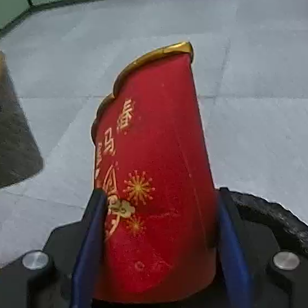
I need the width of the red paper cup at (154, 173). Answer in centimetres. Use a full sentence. The width across the red paper cup at (154, 173) works out to 4.1 centimetres.
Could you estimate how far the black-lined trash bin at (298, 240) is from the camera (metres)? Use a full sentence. From where the picture was taken, the black-lined trash bin at (298, 240) is about 0.342 metres away.
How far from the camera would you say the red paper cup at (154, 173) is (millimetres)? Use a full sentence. The z-distance from the camera to the red paper cup at (154, 173) is 101 millimetres.
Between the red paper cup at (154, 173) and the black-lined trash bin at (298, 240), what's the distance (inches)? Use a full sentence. The red paper cup at (154, 173) and the black-lined trash bin at (298, 240) sit about 12.3 inches from each other.
